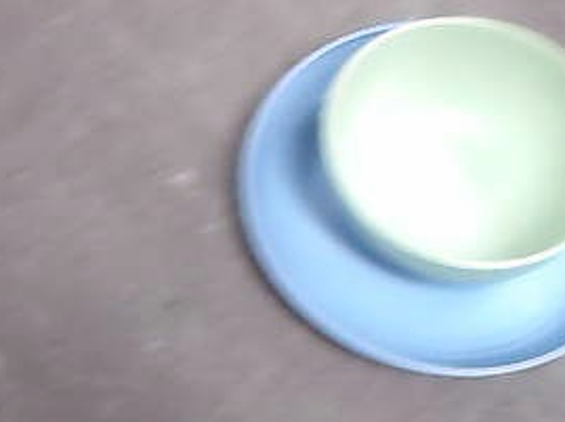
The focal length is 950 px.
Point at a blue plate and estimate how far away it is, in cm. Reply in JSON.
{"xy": [440, 328], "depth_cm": 45.1}
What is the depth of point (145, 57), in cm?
49.5
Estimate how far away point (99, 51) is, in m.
0.49
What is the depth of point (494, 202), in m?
0.49
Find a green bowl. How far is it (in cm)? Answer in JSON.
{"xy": [473, 141], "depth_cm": 49.4}
